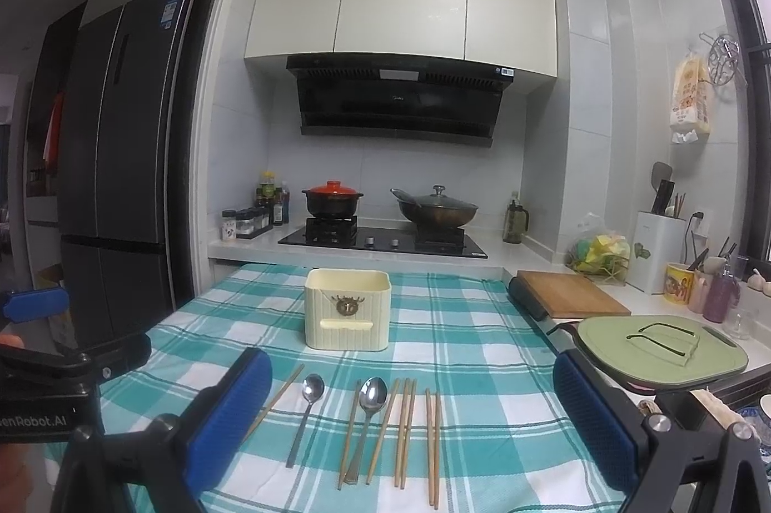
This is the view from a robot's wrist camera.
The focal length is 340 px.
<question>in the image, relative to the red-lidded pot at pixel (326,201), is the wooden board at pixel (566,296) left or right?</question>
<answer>right</answer>
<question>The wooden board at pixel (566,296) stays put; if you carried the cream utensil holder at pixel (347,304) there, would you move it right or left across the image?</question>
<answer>right</answer>
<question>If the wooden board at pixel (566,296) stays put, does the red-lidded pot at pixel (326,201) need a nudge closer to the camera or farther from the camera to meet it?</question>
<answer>closer</answer>
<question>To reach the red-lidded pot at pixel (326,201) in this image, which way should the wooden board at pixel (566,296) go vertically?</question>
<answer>up</answer>
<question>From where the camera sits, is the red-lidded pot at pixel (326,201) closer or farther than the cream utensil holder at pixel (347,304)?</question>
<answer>farther</answer>
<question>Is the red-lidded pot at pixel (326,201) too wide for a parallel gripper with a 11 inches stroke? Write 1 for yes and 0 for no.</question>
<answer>0</answer>
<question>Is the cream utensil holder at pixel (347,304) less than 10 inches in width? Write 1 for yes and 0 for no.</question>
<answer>1</answer>
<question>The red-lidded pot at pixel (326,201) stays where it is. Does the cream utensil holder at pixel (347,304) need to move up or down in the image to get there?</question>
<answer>up</answer>
